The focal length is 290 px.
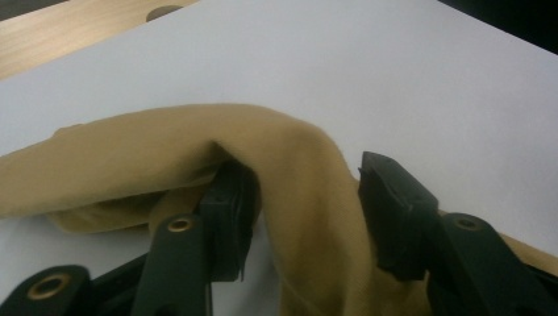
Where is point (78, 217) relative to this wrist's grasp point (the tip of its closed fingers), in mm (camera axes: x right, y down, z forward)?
(-92, 17, 3)

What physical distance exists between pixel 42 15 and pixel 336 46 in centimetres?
27.1

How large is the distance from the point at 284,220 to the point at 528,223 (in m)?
0.19

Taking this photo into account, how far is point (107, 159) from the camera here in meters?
0.10

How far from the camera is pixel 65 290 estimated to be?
5.2 cm

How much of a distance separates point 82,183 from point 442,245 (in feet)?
0.35

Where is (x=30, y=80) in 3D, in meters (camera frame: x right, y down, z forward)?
(-0.166, -0.052, 0.190)

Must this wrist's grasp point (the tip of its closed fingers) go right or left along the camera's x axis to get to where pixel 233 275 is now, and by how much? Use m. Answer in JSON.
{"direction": "left", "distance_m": 0.021}

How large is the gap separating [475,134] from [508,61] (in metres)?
0.13

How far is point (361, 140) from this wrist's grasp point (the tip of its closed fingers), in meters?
0.10

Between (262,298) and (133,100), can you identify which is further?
(133,100)

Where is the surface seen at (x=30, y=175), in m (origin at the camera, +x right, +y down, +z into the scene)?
(-0.092, 0.007, 0.105)

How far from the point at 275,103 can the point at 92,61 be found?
5.43 inches

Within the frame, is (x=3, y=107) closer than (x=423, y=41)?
Yes

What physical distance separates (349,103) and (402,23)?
0.15 metres

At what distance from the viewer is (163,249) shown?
6.2 centimetres

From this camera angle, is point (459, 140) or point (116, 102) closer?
point (116, 102)

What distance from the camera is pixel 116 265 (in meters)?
0.13

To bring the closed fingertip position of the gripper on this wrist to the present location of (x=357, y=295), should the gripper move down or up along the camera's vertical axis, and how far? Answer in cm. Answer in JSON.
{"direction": "down", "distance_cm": 2.9}

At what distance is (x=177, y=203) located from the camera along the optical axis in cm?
10.7

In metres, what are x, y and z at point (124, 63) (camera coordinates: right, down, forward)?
(-0.115, -0.070, 0.211)

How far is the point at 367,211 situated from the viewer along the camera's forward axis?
0.09 meters

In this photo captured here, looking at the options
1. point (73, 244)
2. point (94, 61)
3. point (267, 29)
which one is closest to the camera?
point (73, 244)

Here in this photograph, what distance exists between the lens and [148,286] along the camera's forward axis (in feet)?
0.17

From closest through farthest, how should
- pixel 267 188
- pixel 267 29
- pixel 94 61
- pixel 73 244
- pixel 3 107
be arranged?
pixel 267 188 < pixel 73 244 < pixel 3 107 < pixel 94 61 < pixel 267 29

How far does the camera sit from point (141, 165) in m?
0.09

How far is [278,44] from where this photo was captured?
0.828 ft
